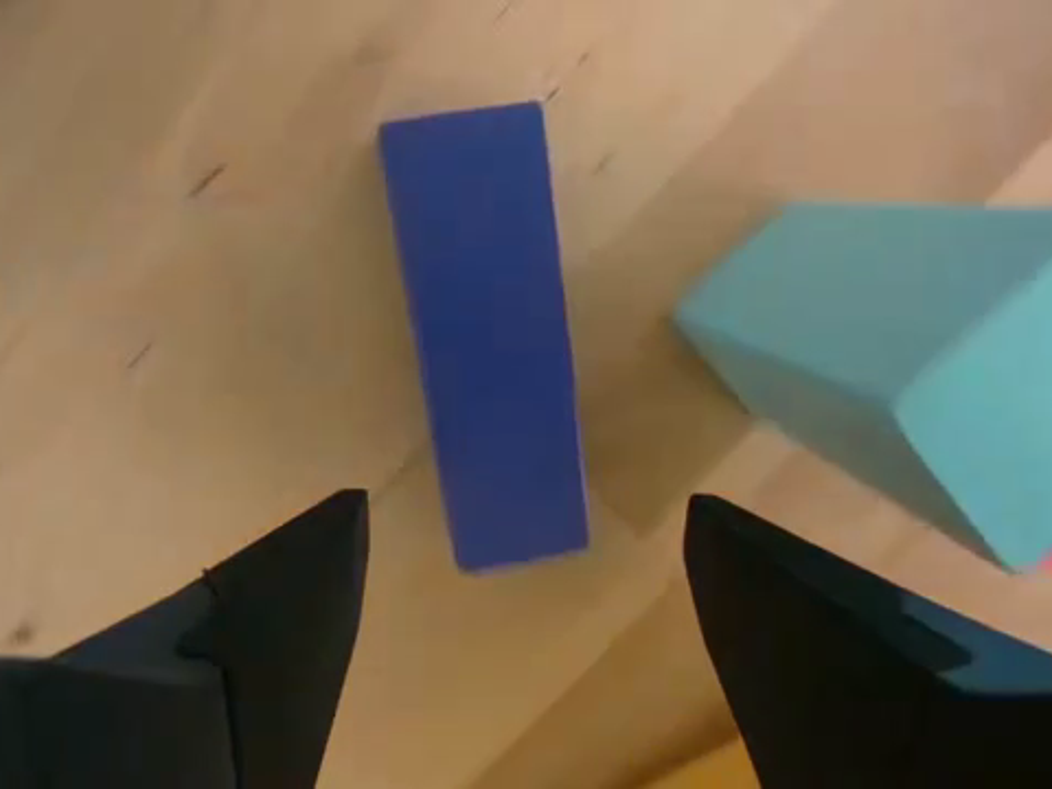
farther of the purple block at pixel <485, 332> and the teal block at pixel <917, 375> ... The purple block.
the purple block at pixel <485, 332> size along longest axis ... 8 centimeters.
